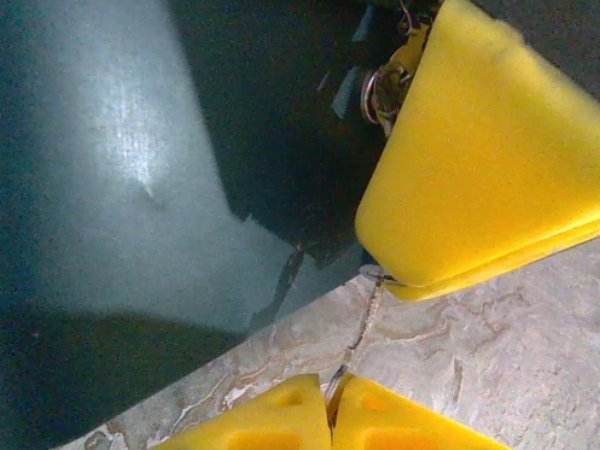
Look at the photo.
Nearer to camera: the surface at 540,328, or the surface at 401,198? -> The surface at 401,198
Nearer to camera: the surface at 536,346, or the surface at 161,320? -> The surface at 161,320
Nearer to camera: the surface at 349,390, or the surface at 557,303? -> The surface at 349,390
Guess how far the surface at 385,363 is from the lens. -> 206 millimetres
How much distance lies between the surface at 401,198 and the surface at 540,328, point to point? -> 274 millimetres
